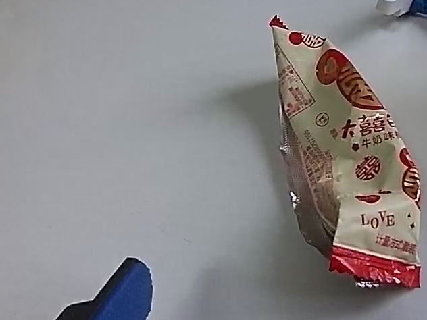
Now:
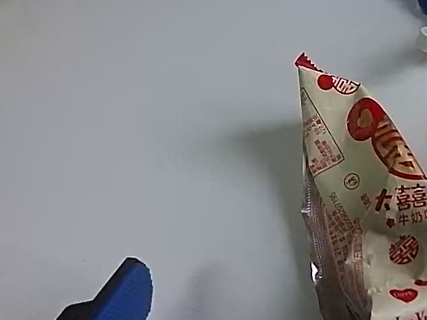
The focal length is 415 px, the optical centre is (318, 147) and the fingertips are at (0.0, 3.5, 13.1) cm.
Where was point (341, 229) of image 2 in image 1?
[315, 161]
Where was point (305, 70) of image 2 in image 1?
[278, 29]
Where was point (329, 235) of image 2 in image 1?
[305, 168]
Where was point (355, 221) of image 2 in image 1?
[326, 152]
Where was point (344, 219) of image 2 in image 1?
[317, 152]
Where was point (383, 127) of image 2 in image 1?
[346, 71]
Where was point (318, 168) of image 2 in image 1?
[293, 111]
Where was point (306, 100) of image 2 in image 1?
[280, 54]
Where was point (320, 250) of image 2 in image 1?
[298, 179]
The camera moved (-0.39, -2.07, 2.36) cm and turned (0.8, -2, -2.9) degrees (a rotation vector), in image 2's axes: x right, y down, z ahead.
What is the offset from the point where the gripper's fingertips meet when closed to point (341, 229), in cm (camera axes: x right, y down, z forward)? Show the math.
Same point in image 1: (315, 161)
Lens distortion: small
Corrected for the turn = (315, 161) rotated by (-0.8, 2, 2.9) degrees = (329, 167)
Parallax in y = 167 - 229 = -62 px
Pixels from centre = 167 - 147 = 20 px
Depth = (focal length * move down - pixels from centre * move ahead) / parallax = (415 * (-2.07) - 20 * 2.36) / (-62) = (-859.05 - 47.2) / (-62) = -906.25 / (-62) = 14.6 cm
Right of the camera = (x - centre x) * depth / focal length = (341 - 318) * 14.6 / 415 = 0.8 cm
Down from the camera = (y - centre y) * depth / focal length = (229 - 147) * 14.6 / 415 = 2.9 cm
From the fingertips = (right, down, depth) - fingertips = (0.8, 2.9, 14.6) - (0.0, 3.5, 13.1) = (0.8, -0.6, 1.5) cm
Between the fingers? no
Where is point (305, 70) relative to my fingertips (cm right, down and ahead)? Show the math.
Same point in image 1: (278, 29)
Lens distortion: too large to triangulate
Estimated depth ≈ 15.3 cm
Right of the camera = (x - centre x) * depth / focal length = (305 - 318) * 15.3 / 415 = -0.5 cm
Down from the camera = (y - centre y) * depth / focal length = (70 - 147) * 15.3 / 415 = -2.8 cm
From the fingertips = (right, down, depth) - fingertips = (-0.5, -2.8, 15.3) - (0.0, 3.5, 13.1) = (-0.5, -6.3, 2.2) cm
Between the fingers? no
